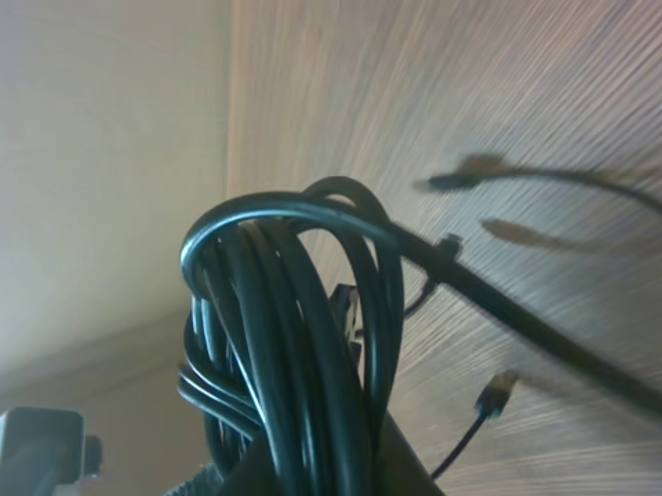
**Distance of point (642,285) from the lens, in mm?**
167

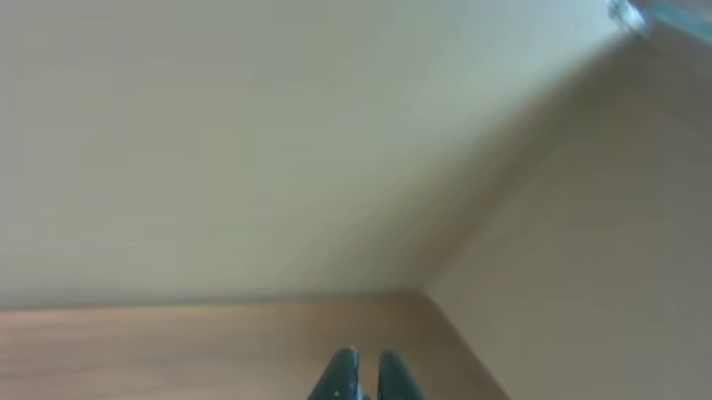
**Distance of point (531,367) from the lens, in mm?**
1031

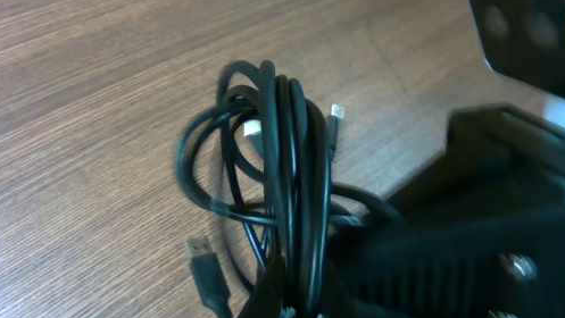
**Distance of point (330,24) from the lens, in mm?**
393

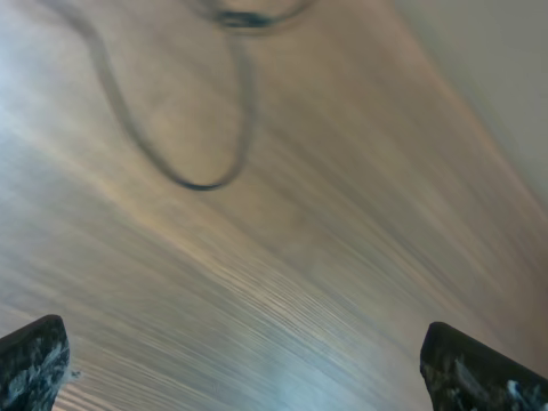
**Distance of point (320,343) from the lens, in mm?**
366

